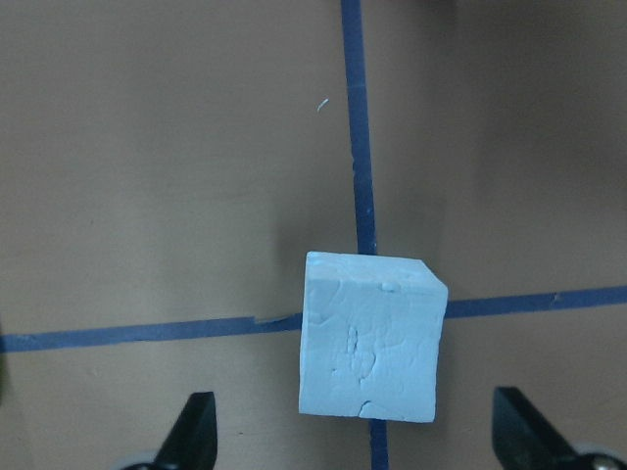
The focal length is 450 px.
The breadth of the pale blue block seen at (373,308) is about 56 mm.
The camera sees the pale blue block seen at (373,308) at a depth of 187 mm.
